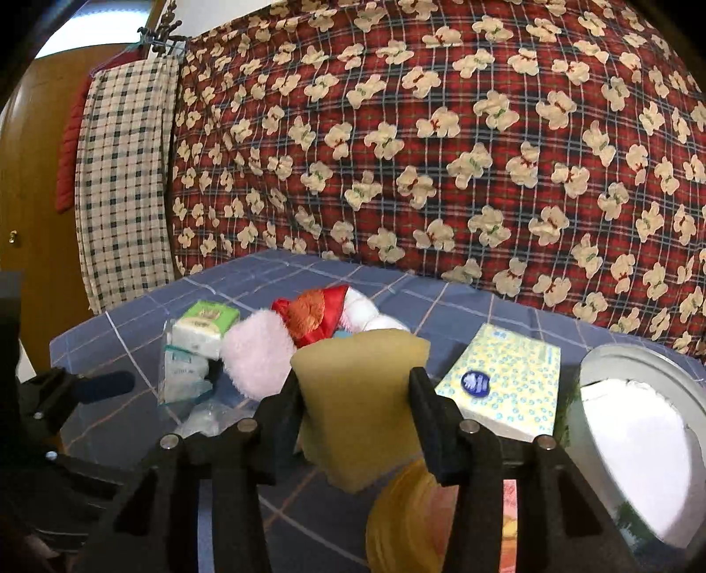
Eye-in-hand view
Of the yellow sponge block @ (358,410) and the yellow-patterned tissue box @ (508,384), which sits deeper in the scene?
The yellow-patterned tissue box.
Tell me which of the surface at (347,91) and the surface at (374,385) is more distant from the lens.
The surface at (347,91).
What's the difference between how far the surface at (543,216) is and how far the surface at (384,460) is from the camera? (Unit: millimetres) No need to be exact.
Roughly 252 mm.
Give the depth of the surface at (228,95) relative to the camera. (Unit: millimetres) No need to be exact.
Roughly 526 mm.
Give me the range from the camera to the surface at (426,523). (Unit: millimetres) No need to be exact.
Roughly 89 mm.
